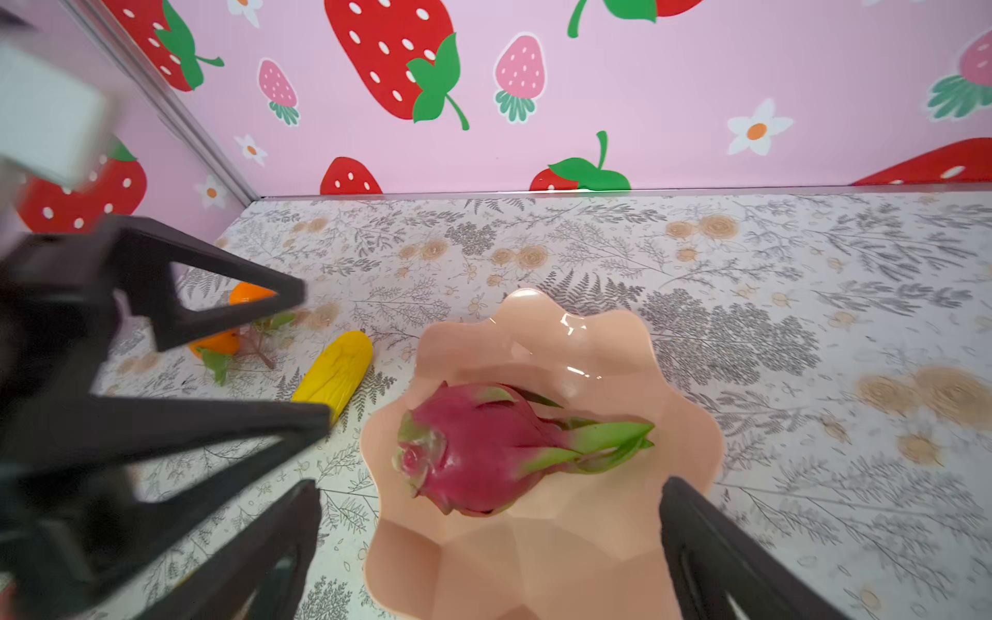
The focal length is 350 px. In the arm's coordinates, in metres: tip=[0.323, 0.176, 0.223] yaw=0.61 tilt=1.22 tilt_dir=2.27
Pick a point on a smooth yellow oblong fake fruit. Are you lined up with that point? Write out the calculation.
Smooth yellow oblong fake fruit: at (328, 386)
Where the gripper would land if it went straight down: (552, 580)
Gap right in the picture ≈ -0.203 m
Gap up in the picture ≈ 0.151 m
Picture right, in the arm's axes = (cos(yaw), sin(yaw)) = (cos(0.61), sin(0.61)) = (0.820, 0.573)
Picture up, in the arm's axes = (-sin(yaw), cos(yaw)) = (-0.573, 0.820)
Move = gap right * picture right + gap up * picture up = -0.203 * (0.820, 0.573) + 0.151 * (-0.573, 0.820) = (-0.253, 0.008) m
New position = tip + move = (0.323, 0.176) + (-0.253, 0.008) = (0.070, 0.184) m
Distance to move = sqrt((-0.253)^2 + 0.008^2) = 0.253 m
Lined up (within 0.02 m)? 0.253 >= 0.02, so no
